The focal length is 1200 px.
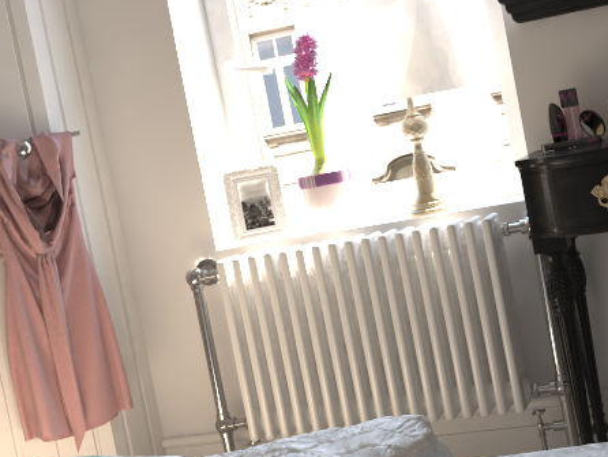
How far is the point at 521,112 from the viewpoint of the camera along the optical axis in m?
3.19

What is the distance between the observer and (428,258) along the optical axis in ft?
10.5

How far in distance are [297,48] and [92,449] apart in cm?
127

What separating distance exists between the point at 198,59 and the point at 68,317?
870mm

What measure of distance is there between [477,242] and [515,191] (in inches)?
16.3

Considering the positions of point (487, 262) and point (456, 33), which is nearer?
point (487, 262)

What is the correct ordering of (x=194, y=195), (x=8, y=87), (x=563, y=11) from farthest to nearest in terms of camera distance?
(x=194, y=195) → (x=8, y=87) → (x=563, y=11)

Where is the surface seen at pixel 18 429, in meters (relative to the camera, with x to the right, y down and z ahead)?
(-0.77, 0.54, 3.30)

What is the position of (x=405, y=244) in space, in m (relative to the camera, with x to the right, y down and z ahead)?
(0.27, 0.04, 3.19)

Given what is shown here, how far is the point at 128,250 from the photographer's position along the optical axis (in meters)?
3.63

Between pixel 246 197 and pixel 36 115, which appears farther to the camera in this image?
pixel 246 197

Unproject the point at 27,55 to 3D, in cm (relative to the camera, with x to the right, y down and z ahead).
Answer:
(-76, -48, 332)

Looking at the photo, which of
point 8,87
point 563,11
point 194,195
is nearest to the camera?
point 563,11

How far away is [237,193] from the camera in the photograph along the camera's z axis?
3550 millimetres

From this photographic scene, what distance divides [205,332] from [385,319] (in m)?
0.55

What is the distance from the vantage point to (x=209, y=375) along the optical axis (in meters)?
3.60

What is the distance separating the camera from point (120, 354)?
3.39 metres

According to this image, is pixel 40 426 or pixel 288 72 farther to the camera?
pixel 288 72

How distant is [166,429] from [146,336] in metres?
0.29

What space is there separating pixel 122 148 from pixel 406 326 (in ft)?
3.35

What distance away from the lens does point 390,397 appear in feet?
10.7

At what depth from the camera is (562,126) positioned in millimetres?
3053

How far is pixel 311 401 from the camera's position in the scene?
333 cm
